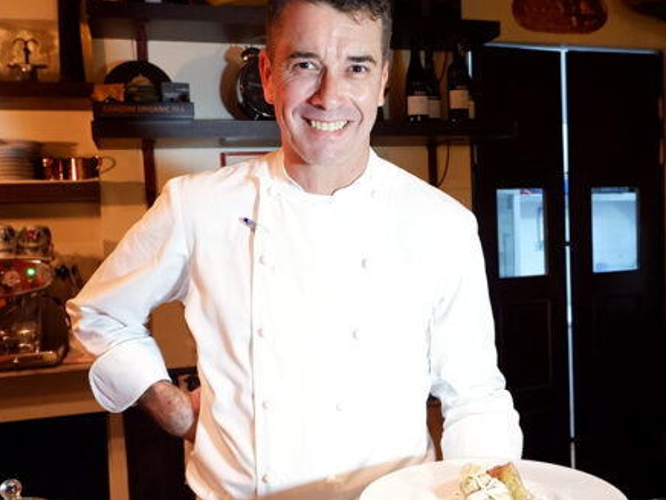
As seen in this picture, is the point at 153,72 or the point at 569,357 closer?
the point at 153,72

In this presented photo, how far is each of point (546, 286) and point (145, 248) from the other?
2510 mm

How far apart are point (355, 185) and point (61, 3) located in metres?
1.94

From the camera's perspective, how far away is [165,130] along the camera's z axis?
2.73 meters

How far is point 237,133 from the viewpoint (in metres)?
2.83

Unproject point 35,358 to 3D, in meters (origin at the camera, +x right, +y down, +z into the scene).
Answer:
(-0.97, 0.36, 2.68)

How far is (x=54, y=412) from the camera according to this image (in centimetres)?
303

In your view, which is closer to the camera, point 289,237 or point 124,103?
point 289,237

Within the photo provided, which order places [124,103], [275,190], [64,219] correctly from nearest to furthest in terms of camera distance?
[275,190] → [124,103] → [64,219]

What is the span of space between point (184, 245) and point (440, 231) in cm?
46

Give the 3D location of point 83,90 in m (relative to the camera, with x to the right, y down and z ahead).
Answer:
(-0.87, -0.56, 2.92)

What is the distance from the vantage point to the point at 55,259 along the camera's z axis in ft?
10.0

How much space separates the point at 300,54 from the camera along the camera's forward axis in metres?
1.30

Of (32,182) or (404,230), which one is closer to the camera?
(404,230)

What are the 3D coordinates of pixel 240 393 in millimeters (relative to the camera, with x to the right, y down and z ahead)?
(-154, 241, 1357)

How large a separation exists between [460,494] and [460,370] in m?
0.35

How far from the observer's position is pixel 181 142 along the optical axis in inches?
119

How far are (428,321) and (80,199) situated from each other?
1.88 m

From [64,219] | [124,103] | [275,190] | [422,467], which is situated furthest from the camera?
[64,219]

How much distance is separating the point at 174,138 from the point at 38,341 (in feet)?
2.73

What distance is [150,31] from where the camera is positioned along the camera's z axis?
291cm

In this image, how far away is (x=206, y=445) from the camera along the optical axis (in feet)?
4.54

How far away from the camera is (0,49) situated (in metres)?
3.10
